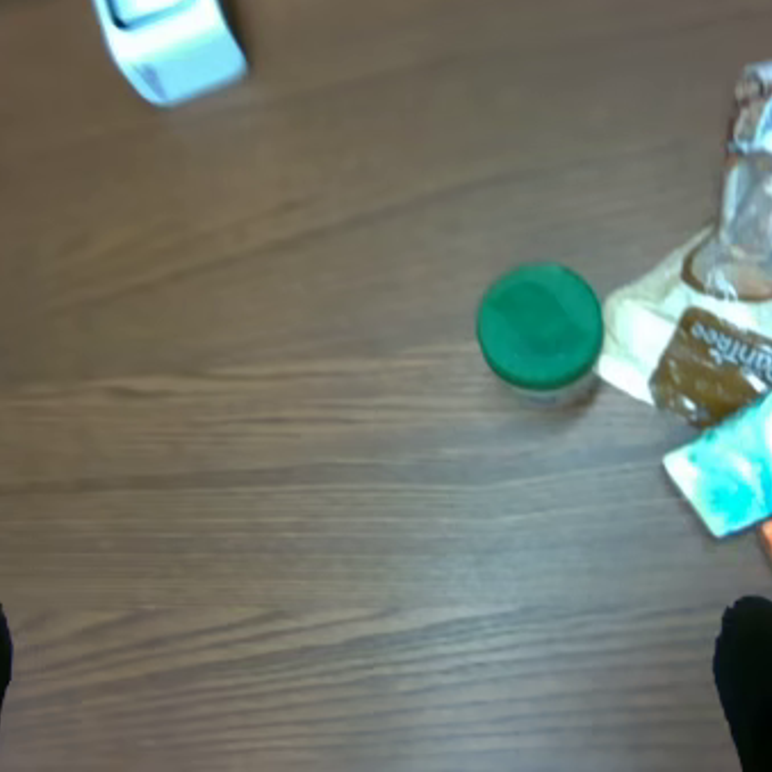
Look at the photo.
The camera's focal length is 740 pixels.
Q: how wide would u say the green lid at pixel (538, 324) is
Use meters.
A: 0.063
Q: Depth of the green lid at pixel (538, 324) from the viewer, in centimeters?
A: 38.2
